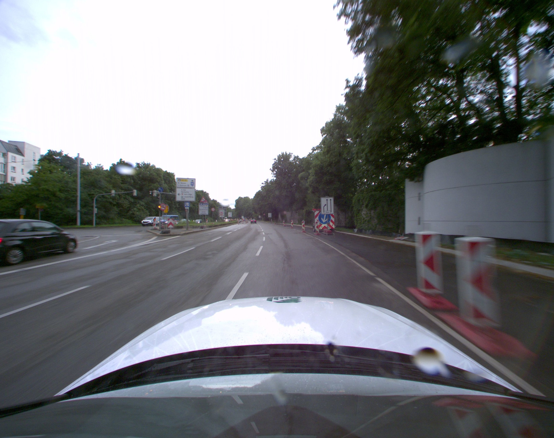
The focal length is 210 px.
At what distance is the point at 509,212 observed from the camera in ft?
26.5

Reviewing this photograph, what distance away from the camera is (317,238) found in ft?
50.0

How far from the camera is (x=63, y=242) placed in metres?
8.48

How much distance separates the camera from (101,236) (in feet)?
59.2

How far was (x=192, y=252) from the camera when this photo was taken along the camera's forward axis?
9281 mm

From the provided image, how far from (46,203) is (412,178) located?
50503 millimetres

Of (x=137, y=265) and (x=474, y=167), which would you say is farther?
(x=474, y=167)

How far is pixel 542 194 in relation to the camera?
769 centimetres

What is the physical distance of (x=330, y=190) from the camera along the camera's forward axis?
28.1 metres

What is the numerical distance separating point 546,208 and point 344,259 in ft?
25.4

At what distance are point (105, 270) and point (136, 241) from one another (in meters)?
8.49

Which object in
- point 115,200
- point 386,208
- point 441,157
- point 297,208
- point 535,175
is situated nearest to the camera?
point 535,175

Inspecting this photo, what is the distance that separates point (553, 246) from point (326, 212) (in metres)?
13.8

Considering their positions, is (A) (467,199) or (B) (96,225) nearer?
(A) (467,199)

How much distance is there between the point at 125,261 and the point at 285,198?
51274mm

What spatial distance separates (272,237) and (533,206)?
1353 cm

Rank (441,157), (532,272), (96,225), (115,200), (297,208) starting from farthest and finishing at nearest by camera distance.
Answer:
(297,208), (115,200), (96,225), (441,157), (532,272)

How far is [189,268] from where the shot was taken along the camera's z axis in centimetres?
612

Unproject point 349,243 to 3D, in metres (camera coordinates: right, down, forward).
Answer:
(3.95, 1.43, 11.91)

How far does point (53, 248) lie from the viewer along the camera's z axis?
8.03 metres

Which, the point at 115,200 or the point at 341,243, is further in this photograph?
the point at 115,200

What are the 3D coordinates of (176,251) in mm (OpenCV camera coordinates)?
(-4767, 1516, 9463)

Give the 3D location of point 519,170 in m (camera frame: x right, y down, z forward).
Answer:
(9.17, -1.78, 7.95)
